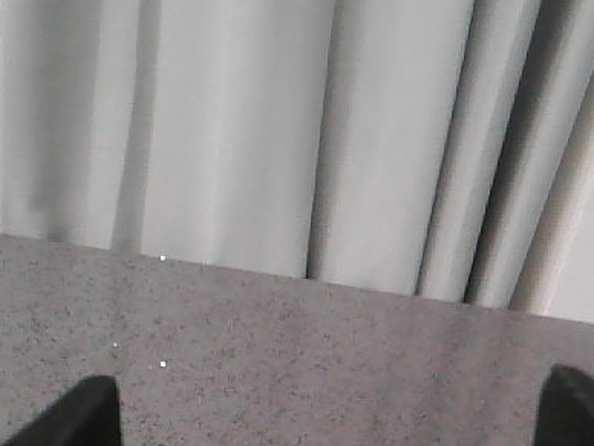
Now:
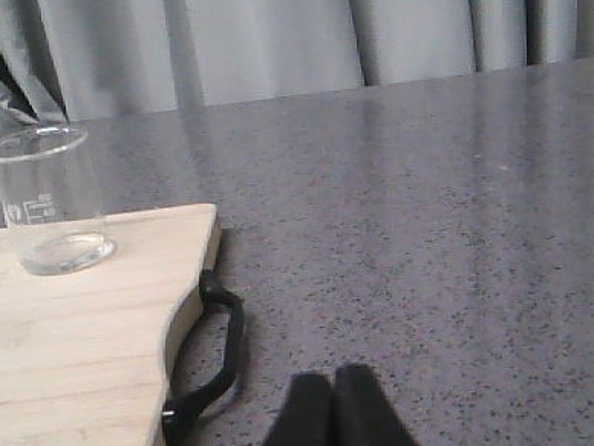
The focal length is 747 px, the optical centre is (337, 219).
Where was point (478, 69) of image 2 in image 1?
[416, 293]
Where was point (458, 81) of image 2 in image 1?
[394, 302]
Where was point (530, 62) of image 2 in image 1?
[466, 299]
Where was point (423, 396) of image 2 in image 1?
out of view
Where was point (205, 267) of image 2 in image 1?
out of view
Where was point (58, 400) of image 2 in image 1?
out of view
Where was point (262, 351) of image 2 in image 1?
out of view
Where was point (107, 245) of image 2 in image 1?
out of view
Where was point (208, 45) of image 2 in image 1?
[161, 191]
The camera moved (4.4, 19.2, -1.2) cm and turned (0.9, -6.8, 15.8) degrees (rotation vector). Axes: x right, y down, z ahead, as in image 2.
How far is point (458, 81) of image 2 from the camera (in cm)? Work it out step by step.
In image 1: (394, 302)
Lens distortion: small
With the camera's turn undone = (394, 302) rotated by (-0.9, 6.8, -15.8) degrees = (506, 284)
Parallax in y = 284 - 81 = 203 px
Pixels from centre = 284 - 219 = 65 px
Depth = (focal length × move down - pixels from centre × move ahead) / parallax = (747 × 19.2 - 65 × (-1.2)) / 203 = (14342.4 - (-78)) / 203 = 14420.4 / 203 = 71.0 cm
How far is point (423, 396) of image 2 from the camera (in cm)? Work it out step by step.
In image 1: out of view, so can't triangulate
Estimated depth ≈ 27.0 cm
